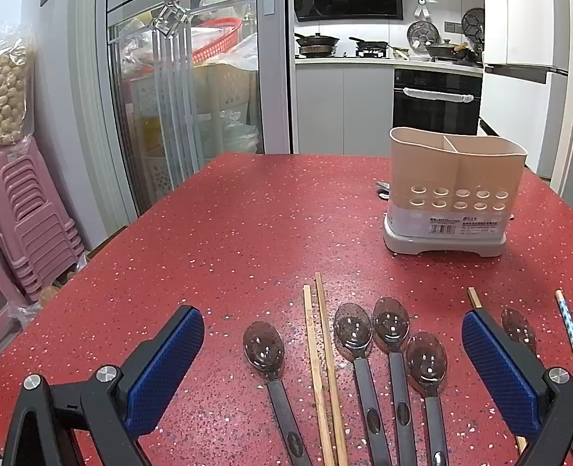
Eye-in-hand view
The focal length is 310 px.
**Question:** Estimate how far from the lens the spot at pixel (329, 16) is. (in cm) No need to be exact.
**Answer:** 205 cm

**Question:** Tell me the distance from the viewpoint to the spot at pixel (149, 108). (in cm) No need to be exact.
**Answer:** 86 cm

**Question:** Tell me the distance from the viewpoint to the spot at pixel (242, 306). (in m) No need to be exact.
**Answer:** 0.29 m

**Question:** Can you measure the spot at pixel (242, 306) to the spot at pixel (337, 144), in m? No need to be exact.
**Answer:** 2.01 m

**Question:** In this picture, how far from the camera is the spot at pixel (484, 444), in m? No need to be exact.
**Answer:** 0.14 m

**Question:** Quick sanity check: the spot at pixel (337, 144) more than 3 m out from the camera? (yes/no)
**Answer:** no

